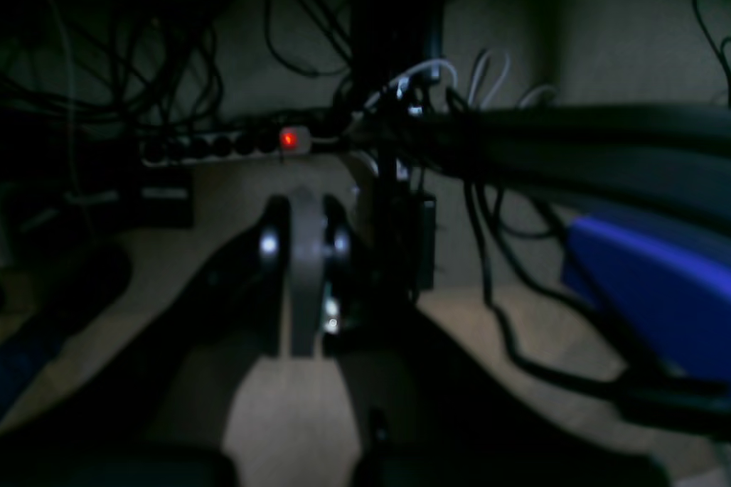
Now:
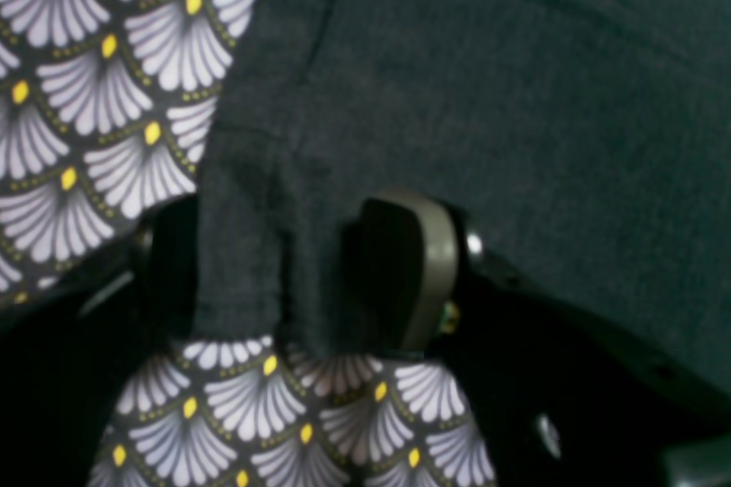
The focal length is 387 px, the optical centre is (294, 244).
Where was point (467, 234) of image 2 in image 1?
moved
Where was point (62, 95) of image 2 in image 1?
out of view
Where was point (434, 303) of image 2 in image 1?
moved
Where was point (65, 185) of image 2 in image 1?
out of view
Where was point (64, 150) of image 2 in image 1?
out of view
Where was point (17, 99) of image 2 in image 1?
out of view
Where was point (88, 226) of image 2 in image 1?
out of view
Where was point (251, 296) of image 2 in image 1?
moved
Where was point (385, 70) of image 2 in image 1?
out of view
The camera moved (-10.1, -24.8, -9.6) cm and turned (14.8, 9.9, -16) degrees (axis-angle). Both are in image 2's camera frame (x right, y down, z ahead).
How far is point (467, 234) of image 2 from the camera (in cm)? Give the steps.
Match in image 1: it moved, so can't triangulate
Estimated depth ~ 8.2 cm
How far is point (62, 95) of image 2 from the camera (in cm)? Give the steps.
Match in image 1: out of view, so can't triangulate
Estimated depth ~ 10.6 cm
